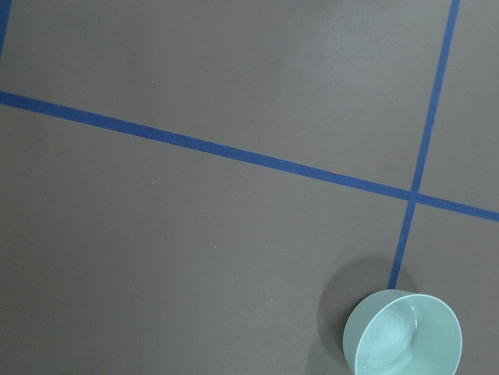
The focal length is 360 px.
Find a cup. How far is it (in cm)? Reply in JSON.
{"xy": [399, 331], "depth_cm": 39.1}
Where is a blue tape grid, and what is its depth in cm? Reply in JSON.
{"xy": [14, 101], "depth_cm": 29.1}
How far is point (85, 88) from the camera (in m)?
0.302
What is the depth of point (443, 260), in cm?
40.1
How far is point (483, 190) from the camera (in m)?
0.405
